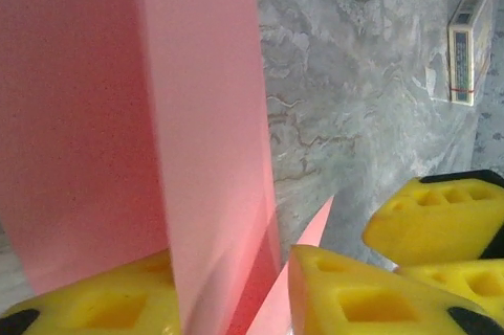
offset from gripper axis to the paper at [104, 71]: 3.3 centimeters left; 3.8 centimeters up
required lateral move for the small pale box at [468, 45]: Right
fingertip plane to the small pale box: 25.6 centimeters
